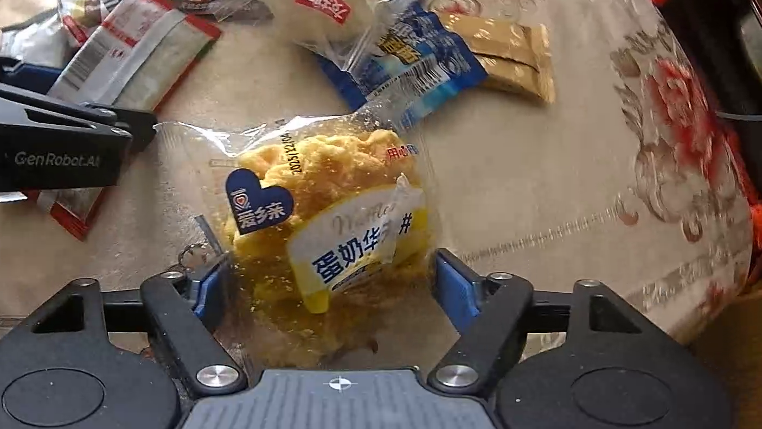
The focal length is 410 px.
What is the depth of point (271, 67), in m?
0.202
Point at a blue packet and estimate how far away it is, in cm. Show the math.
Pixel: (420, 61)
Edges: (382, 35), (429, 112)
Span in the image = √((429 − 382)² + (112 − 35)²) = 90 px
Real span ≈ 4.3 cm
Distance from the camera = focal length × real span ÷ span in the image = 410 × 4.3 ÷ 90 = 19.6 cm
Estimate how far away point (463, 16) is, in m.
0.207
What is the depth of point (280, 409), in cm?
5.0
